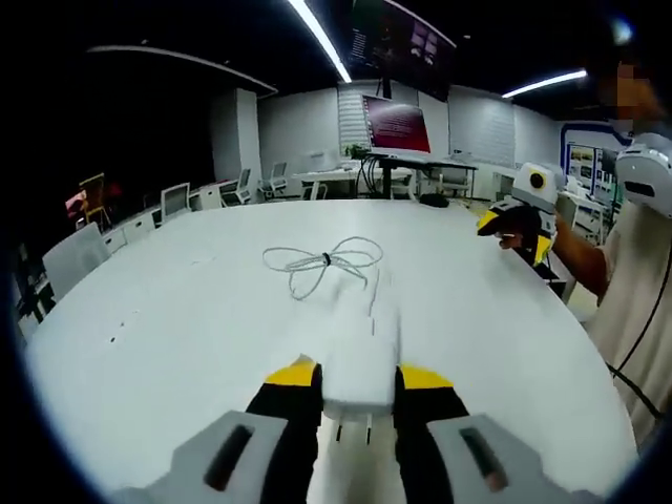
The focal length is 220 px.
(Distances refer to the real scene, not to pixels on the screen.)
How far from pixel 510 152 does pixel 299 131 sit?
4.477m

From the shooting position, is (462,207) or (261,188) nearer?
(462,207)

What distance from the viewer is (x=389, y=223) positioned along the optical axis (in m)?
0.496

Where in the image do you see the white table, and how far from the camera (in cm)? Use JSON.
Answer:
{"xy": [179, 315], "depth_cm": 22.1}

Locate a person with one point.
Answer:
(635, 264)

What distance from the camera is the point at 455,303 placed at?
0.231 meters

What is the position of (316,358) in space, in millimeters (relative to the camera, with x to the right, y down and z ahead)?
(-31, 86, 177)

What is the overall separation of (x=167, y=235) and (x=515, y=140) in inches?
214.45

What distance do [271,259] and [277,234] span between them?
0.415 ft

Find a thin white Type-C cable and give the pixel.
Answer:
(326, 259)

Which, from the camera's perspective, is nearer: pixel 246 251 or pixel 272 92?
pixel 246 251

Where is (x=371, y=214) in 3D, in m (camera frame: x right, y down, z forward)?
(0.049, -0.114, 0.564)

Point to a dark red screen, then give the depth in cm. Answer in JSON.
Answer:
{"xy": [397, 124], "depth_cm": 75.4}

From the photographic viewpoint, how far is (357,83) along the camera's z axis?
11.375ft

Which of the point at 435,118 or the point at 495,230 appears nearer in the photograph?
the point at 495,230

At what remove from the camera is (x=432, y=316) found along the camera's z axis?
8.53 inches

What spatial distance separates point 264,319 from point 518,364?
0.854ft

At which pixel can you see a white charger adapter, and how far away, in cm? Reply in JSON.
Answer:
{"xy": [357, 370], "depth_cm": 9.1}

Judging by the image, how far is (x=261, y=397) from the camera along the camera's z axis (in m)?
0.069

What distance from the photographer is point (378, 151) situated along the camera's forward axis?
2.362ft

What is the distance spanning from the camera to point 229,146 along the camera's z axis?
308.0 centimetres

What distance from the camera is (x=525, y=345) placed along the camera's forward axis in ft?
0.513
